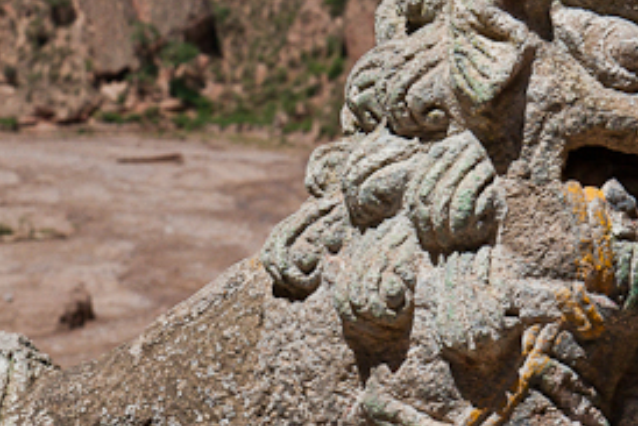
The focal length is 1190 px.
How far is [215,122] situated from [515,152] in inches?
1340

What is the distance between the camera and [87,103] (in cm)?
3745

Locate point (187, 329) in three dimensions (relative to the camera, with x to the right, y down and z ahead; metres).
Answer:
(-0.35, 0.31, 3.21)

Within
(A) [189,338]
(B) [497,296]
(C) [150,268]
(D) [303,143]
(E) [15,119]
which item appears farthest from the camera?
(E) [15,119]

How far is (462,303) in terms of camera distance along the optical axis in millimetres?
2640

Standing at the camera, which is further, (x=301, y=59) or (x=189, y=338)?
(x=301, y=59)

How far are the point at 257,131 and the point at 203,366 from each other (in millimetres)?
32036

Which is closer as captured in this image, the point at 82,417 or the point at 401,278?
the point at 401,278

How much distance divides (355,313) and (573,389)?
1.76ft

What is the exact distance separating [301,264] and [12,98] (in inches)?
1512

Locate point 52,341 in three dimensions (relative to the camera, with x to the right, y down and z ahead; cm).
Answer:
(-263, 128, 1208)

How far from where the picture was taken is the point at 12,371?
340 centimetres

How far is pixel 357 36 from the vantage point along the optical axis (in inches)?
1226

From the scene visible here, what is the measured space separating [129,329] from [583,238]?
10232 mm

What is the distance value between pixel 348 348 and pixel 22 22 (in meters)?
39.9

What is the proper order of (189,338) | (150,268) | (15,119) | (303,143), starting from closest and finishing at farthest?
(189,338)
(150,268)
(303,143)
(15,119)

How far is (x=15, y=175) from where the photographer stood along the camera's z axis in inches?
993

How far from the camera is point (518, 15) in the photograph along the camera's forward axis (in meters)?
2.73

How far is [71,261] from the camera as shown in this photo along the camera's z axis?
16.3 m

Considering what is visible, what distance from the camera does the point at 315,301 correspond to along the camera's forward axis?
2.93 m

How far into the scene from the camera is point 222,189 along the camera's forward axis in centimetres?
2302

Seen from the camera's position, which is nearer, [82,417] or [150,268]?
[82,417]

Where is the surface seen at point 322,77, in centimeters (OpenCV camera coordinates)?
(13, -395, 3544)
